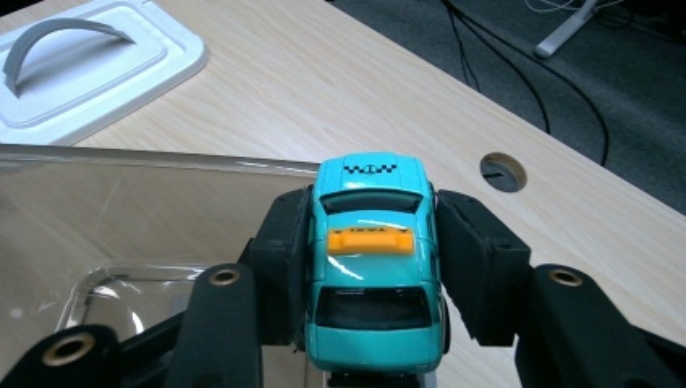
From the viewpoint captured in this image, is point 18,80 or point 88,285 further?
point 18,80

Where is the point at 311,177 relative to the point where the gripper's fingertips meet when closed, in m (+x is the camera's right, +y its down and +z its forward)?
(-0.025, -0.015, 0.074)

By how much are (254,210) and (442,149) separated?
229 mm

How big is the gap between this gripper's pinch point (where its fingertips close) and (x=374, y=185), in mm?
21

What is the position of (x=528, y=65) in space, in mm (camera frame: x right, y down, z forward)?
(781, -539, 1469)

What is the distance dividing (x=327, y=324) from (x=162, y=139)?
32.6 cm

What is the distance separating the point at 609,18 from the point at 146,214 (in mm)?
2237

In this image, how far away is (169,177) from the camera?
0.189 metres

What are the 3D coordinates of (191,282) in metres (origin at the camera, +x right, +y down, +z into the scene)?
(-0.119, 0.070, 0.277)

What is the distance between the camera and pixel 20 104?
34.5 cm

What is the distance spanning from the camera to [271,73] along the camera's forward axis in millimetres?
401

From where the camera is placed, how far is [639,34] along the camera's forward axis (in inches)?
65.62

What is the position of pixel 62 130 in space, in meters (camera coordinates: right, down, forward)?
(-0.265, -0.060, 0.330)

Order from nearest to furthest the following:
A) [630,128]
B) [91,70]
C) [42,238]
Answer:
[42,238] < [91,70] < [630,128]

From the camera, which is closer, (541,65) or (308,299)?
(308,299)

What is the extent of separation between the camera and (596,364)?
0.047 m

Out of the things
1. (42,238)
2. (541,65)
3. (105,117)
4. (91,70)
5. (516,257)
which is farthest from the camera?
(541,65)

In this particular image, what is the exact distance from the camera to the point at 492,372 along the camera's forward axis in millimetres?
267

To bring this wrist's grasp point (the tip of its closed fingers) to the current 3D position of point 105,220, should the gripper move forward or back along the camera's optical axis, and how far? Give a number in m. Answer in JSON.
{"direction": "forward", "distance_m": 0.120}

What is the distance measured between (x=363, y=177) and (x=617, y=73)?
75.21 inches

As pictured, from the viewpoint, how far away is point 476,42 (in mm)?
1511

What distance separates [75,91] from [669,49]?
2.265m

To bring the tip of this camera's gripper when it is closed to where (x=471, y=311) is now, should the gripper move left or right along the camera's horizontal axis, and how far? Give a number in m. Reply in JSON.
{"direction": "right", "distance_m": 0.019}

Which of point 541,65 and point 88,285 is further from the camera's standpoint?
point 541,65

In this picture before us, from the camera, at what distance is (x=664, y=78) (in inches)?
59.89

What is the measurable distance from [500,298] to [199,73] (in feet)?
1.328

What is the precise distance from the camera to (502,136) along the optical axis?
0.389 meters
